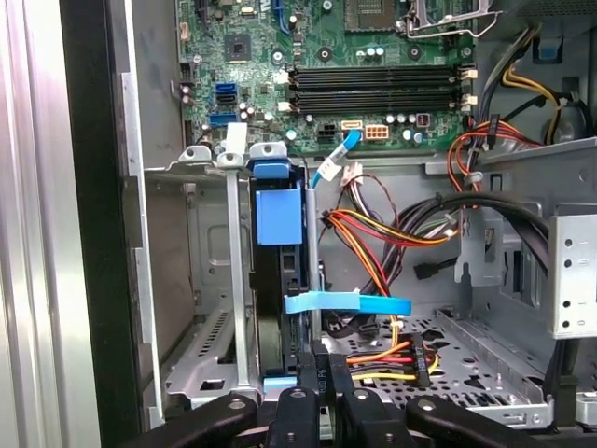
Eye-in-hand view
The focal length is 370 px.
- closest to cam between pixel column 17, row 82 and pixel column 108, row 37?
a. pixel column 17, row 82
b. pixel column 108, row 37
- b. pixel column 108, row 37
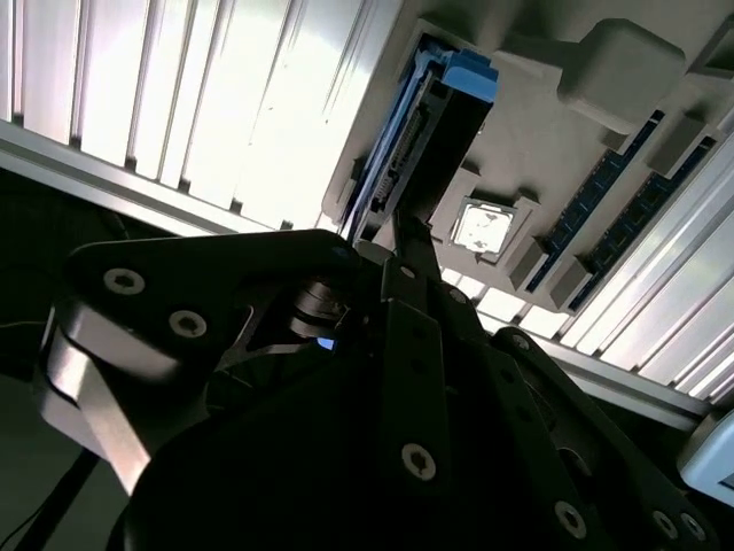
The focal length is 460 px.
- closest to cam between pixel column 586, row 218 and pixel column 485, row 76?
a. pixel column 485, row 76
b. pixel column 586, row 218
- a. pixel column 485, row 76
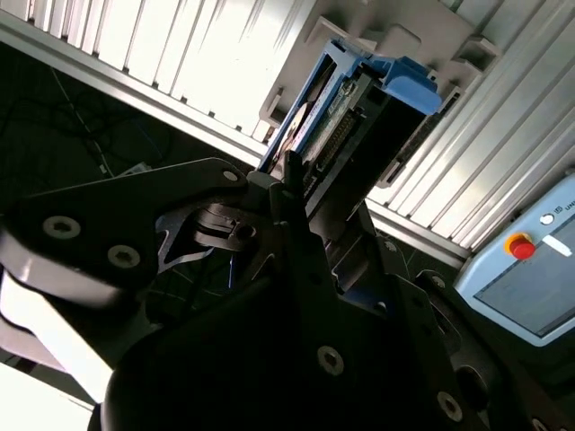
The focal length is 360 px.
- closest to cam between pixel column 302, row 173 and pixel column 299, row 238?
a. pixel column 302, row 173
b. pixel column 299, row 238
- b. pixel column 299, row 238
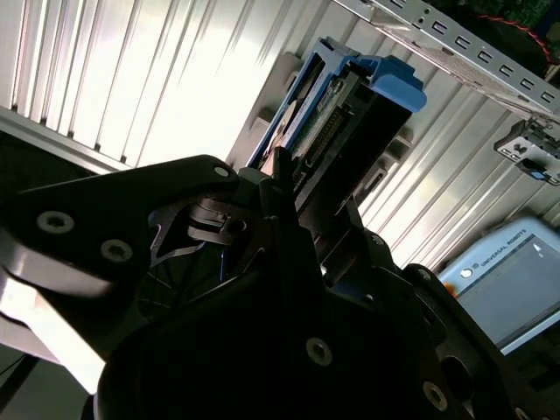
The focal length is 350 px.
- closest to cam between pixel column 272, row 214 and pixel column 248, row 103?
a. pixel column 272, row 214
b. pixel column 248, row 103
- a. pixel column 272, row 214
